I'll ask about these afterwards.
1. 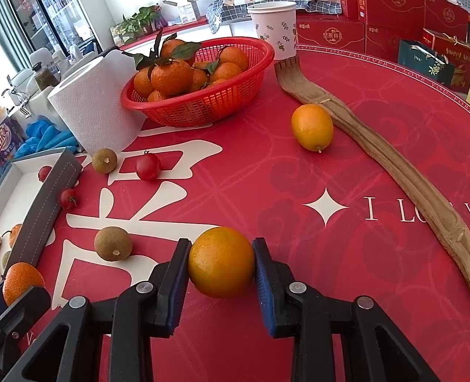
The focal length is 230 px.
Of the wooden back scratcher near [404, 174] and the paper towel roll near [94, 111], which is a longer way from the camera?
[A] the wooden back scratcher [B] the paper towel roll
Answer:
B
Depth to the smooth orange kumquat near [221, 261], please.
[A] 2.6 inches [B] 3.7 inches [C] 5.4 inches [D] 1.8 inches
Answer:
B
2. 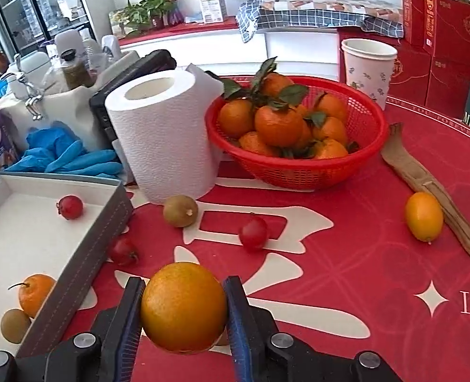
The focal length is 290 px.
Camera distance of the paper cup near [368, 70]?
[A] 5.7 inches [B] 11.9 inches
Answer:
B
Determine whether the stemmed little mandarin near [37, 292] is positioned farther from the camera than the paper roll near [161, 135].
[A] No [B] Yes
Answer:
A
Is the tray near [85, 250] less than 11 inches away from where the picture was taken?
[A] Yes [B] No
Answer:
A
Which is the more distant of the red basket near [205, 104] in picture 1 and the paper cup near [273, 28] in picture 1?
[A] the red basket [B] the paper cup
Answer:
B
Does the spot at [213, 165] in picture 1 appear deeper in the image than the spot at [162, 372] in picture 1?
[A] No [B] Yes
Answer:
B
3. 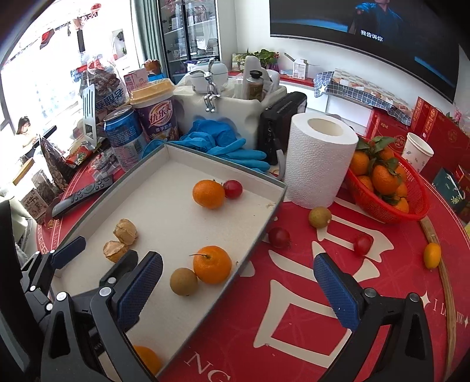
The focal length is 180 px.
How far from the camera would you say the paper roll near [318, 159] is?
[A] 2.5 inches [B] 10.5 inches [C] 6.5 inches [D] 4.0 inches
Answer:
C
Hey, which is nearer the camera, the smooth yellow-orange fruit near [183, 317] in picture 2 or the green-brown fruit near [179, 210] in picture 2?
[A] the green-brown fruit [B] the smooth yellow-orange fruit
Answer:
B
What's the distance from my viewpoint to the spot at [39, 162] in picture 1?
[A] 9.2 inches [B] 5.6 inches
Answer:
A
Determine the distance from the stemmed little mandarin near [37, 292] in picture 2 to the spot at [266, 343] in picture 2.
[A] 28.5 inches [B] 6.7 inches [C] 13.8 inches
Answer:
B
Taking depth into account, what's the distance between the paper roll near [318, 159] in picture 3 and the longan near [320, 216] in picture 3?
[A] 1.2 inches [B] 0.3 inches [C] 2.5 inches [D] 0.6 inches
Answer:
C
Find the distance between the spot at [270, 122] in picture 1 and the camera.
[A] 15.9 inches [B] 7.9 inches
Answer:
B
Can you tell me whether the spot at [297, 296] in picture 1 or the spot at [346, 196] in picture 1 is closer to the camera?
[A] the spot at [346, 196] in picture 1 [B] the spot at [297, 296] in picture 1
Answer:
B
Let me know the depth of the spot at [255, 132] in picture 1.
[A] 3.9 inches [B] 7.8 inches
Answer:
B
